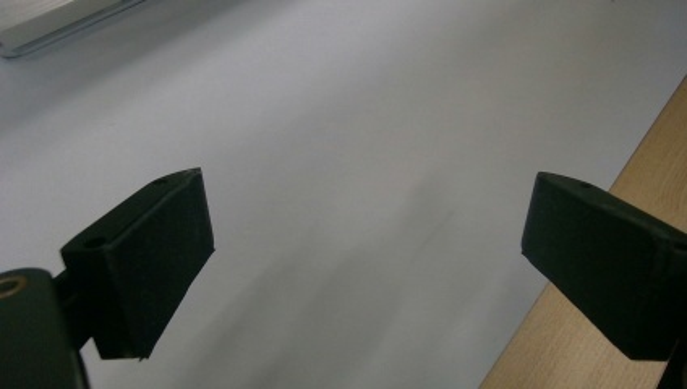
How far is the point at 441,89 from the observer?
180mm

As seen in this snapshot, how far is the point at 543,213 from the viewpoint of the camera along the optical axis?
0.089m

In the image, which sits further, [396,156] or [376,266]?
[396,156]

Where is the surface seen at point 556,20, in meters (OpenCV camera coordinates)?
(0.129, -0.106, 0.211)

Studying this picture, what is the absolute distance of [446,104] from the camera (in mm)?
176

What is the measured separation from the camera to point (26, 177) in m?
0.147

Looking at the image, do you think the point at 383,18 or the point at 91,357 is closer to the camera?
the point at 91,357

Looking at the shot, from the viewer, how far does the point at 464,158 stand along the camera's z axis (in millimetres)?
161

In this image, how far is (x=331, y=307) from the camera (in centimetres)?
12.7

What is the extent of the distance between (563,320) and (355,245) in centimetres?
8.5

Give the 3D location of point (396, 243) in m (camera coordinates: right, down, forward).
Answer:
(0.021, 0.020, 0.140)

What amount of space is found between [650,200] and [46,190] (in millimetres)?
269

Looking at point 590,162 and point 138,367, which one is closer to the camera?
point 138,367

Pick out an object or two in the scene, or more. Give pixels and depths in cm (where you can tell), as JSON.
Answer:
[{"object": "wooden strip", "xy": [598, 341]}, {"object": "bare white table", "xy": [341, 146], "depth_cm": 16.1}]

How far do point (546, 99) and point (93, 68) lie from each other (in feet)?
0.764

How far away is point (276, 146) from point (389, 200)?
0.056 meters

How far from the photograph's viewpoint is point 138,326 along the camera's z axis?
0.223 ft

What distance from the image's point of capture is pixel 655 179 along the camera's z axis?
16.9 centimetres
